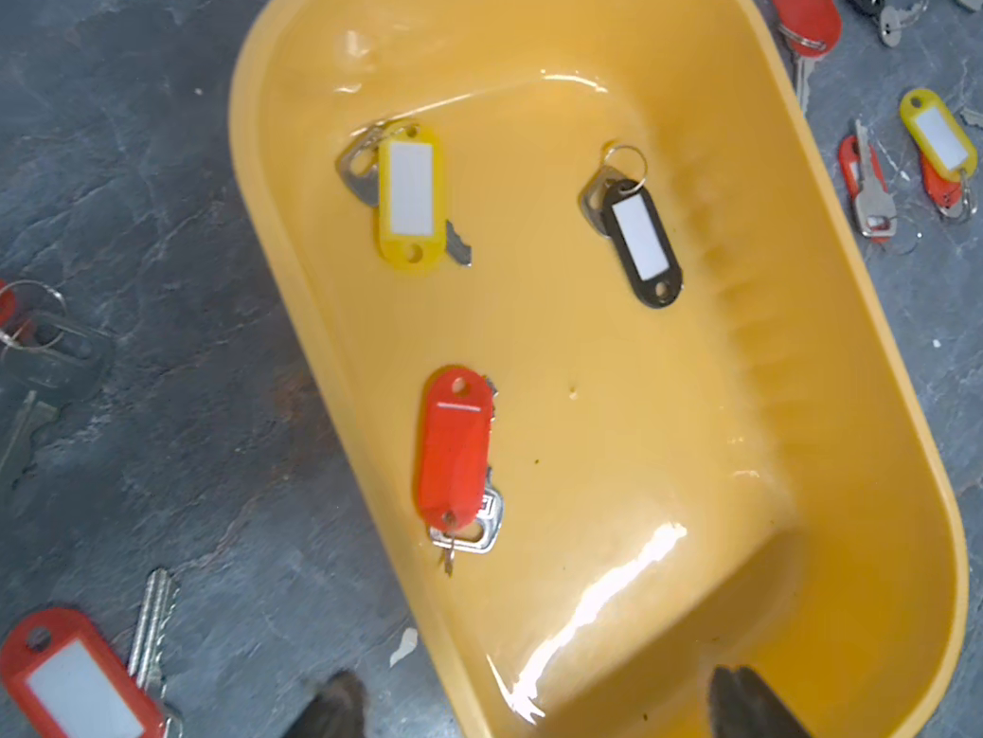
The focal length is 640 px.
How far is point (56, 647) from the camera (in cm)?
16.7
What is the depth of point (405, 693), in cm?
19.9
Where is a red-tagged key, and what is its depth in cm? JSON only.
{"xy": [99, 723], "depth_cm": 16.7}
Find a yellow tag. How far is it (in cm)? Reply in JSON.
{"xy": [927, 119], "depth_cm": 31.4}
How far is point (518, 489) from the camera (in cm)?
21.7
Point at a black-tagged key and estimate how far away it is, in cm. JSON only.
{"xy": [631, 218], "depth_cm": 24.4}
